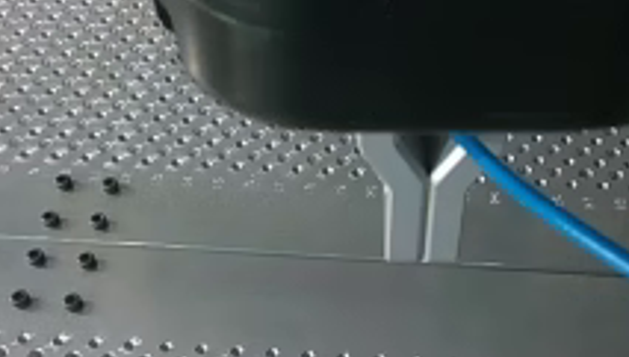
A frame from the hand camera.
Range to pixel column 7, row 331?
20.2 inches.
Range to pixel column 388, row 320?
20.1 inches.
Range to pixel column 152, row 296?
20.7 inches.
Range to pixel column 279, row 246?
21.6 inches.
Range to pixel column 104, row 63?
26.1 inches.
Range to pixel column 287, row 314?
20.3 inches.
